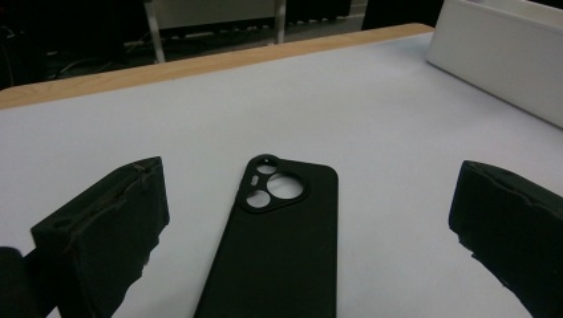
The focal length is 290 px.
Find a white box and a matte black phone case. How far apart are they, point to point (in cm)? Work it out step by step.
White box: pixel (497, 39), depth ≈ 35.4 cm
Matte black phone case: pixel (272, 274), depth ≈ 17.4 cm
Difference in the image plane ≈ 35.0 cm
Depth difference = 35.4 - 17.4 = 18.0 cm
Straight-line distance = sqrt(difference in the image plane^2 + depth difference^2) = sqrt(35.0^2 + 18.0^2) = 39.4 cm
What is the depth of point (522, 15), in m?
0.40
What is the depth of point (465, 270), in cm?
19.5
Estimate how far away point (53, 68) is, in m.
1.63
